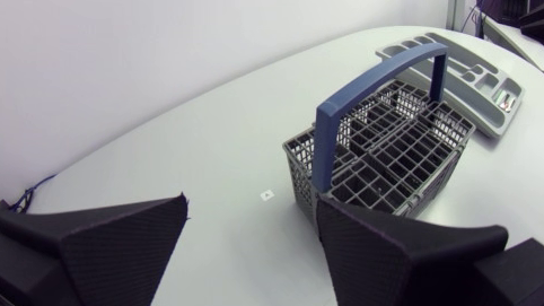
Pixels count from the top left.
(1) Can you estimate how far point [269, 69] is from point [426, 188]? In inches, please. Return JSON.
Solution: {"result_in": 21.7}
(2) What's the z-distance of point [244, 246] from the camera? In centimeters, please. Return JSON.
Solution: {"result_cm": 33.9}
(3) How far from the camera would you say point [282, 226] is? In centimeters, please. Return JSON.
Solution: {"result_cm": 35.2}
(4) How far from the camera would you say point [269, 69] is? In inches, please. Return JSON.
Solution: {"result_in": 26.6}
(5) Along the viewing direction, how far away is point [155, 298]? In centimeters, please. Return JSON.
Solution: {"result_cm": 29.2}
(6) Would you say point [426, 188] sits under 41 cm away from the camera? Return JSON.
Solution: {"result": true}
